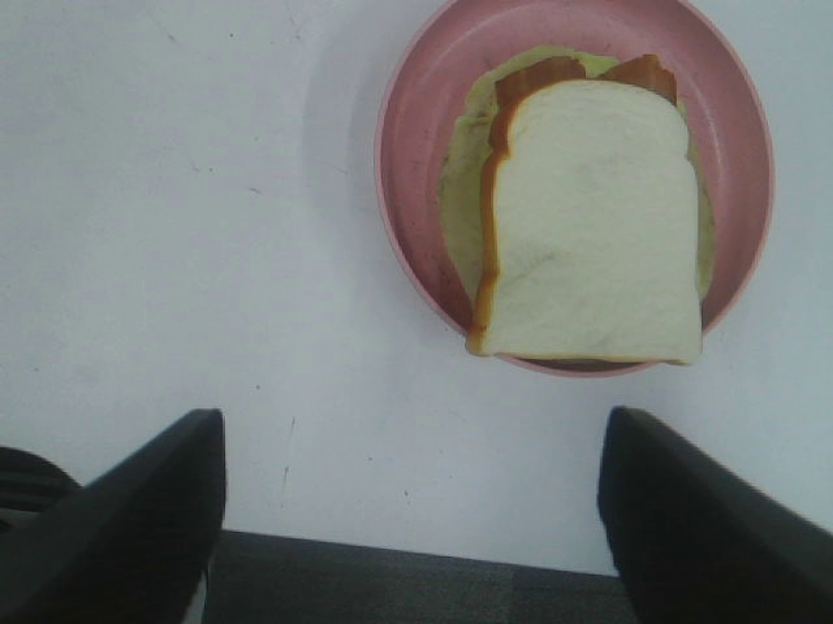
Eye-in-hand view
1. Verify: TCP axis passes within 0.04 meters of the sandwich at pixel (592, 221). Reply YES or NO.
NO
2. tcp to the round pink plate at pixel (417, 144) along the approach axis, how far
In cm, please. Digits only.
23.9
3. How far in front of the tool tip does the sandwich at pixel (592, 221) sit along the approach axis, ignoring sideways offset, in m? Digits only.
0.192
